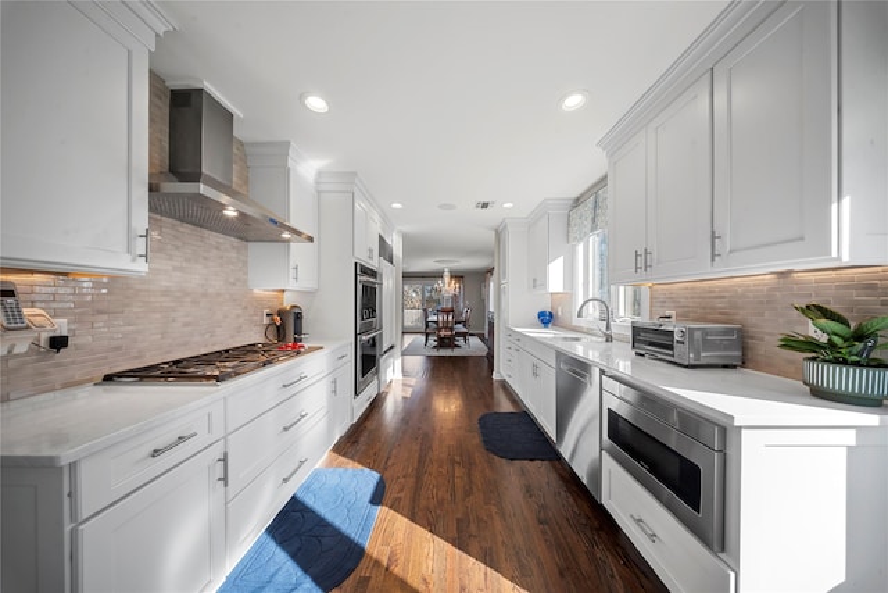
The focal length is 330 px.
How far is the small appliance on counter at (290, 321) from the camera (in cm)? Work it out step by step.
Opposite edges: (290, 304), (290, 343)
Real size ≈ 32.4 cm
Size in the image = 343 - 304 = 39 px
Distance = focal length * real size / size in the image = 330 * 32.4 / 39 = 274.2 cm
